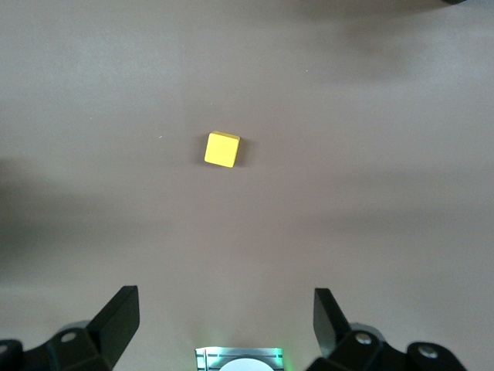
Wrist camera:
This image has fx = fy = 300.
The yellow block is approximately 51 mm in width.
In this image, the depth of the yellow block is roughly 508 mm.
